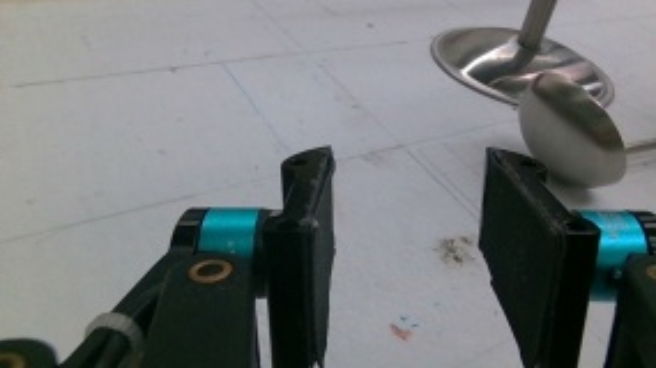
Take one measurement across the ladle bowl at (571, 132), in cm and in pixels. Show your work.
Physical size ≈ 6.6 cm
Opposite edges: (529, 87), (614, 181)
Size in pixels = √((614 - 529)² + (181 - 87)²) = 127 px
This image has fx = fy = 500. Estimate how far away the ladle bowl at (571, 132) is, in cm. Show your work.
Depth = focal length × physical size / size in pixels = 500 × 6.6 / 127 = 26.0 cm
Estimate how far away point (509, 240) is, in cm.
9.1
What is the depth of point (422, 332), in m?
0.192
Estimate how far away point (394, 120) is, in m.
0.314
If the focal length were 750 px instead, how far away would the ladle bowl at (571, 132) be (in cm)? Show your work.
Depth = focal length × physical size / size in pixels = 750 × 6.6 / 127 = 39.0 cm
